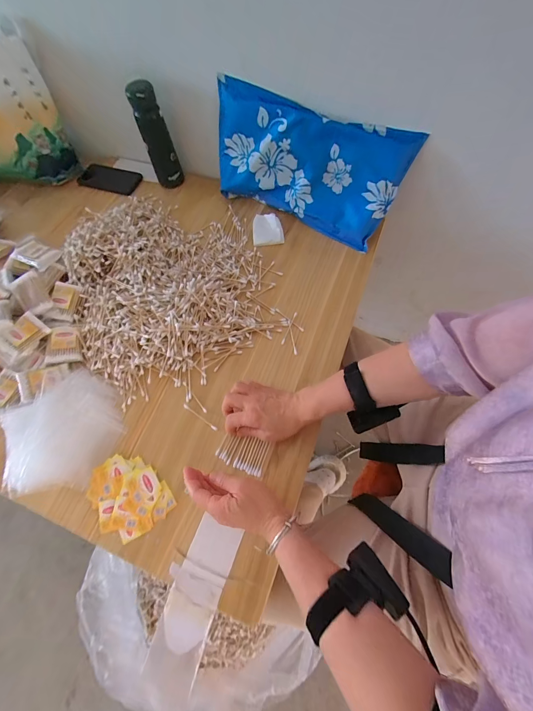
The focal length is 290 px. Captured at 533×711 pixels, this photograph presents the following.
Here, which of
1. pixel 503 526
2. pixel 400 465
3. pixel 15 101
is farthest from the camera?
pixel 15 101

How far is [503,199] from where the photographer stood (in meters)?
0.538

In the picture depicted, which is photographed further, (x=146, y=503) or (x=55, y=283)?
(x=55, y=283)

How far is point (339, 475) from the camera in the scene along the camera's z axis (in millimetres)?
816

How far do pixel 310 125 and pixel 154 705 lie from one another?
3.720 feet

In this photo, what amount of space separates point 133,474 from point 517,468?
0.454 m

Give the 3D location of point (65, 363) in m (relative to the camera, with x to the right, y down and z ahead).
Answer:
(-0.355, 0.014, 0.511)

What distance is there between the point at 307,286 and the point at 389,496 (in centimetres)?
39.8

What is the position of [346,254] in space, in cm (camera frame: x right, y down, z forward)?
(16.2, -20.3, 58.3)

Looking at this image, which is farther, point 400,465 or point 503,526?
point 400,465

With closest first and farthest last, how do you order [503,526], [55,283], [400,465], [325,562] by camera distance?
[503,526] < [325,562] < [400,465] < [55,283]

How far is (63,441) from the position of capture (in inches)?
17.21

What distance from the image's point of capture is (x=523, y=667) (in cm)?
18.6

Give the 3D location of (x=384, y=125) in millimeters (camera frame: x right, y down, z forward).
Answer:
(189, -367, 461)

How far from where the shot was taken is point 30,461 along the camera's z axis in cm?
41.6

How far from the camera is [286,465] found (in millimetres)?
442

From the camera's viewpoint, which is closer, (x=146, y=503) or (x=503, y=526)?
(x=503, y=526)

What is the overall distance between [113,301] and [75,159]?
468 mm

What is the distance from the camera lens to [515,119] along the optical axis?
1.303ft

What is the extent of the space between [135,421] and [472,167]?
0.702 m

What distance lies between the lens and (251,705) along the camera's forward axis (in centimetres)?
59.0

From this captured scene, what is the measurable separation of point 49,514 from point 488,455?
557 millimetres

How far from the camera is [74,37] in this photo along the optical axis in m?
0.559
